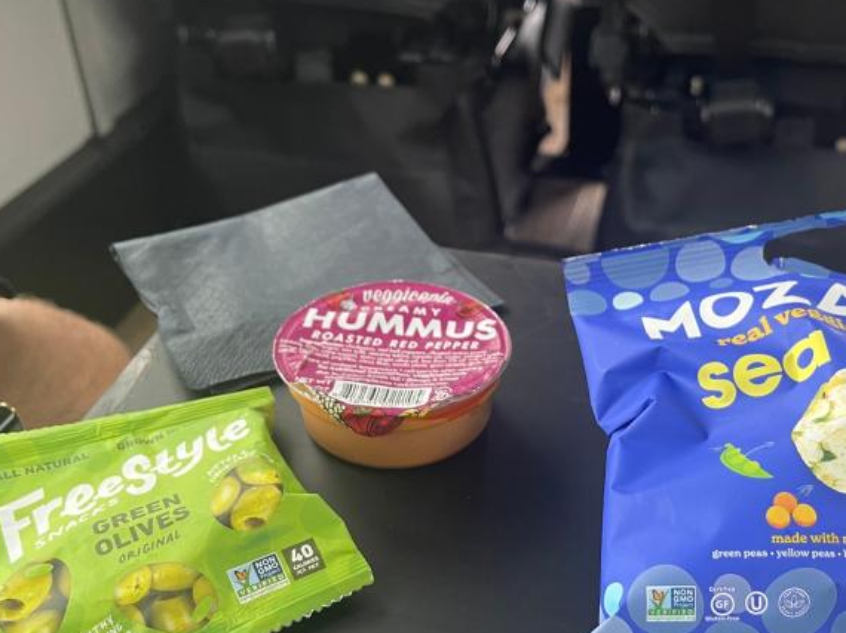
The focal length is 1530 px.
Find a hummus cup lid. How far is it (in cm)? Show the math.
Position in the image: (391, 352)
Edges: (272, 360), (509, 343)
Span in pixels = √((509 − 272)² + (360 − 343)²) = 238 px
Actual span ≈ 7.2 cm
Depth = focal length × actual span / span in pixels = 1530 × 7.2 / 238 = 46.3 cm
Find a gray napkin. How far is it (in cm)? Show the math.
Position in the image: (276, 272)
Edges: (149, 307), (422, 230)
Span in pixels = √((422 − 149)² + (307 − 230)²) = 284 px
Actual span ≈ 9.9 cm
Depth = focal length × actual span / span in pixels = 1530 × 9.9 / 284 = 53.3 cm
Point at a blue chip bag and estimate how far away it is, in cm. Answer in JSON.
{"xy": [831, 486], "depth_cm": 39.2}
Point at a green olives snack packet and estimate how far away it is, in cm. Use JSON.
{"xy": [140, 549], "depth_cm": 40.9}
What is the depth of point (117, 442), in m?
0.438
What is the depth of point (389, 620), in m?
0.415
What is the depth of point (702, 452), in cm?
40.1
